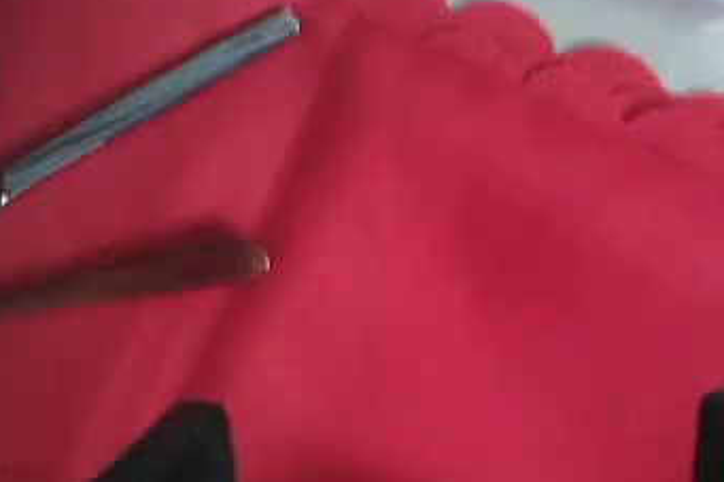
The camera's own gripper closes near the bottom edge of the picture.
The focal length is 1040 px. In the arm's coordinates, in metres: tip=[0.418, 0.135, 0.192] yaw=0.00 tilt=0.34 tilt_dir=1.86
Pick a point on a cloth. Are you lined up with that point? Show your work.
Cloth: at (521, 266)
Spot straight below the gripper: (508, 272)
Offset right in the image ≈ 0.004 m
Offset up in the image ≈ 0.001 m
Image right, in the arm's axes = (cos(yaw), sin(yaw)) = (cos(0.00), sin(0.00)) = (1.000, 0.000)
Image up, in the arm's axes = (-sin(yaw), cos(yaw)) = (0.000, 1.000)
Move = offset right × image right + offset up × image up = 0.004 × (1.000, 0.000) + 0.001 × (0.000, 1.000) = (0.004, 0.001) m
Goal = tip + move = (0.418, 0.135) + (0.004, 0.001) = (0.422, 0.136) m
Length of the move = √(0.004² + 0.001²) = 0.004 m
Lined up (within 0.02 m)? 0.004 < 0.02, so yes
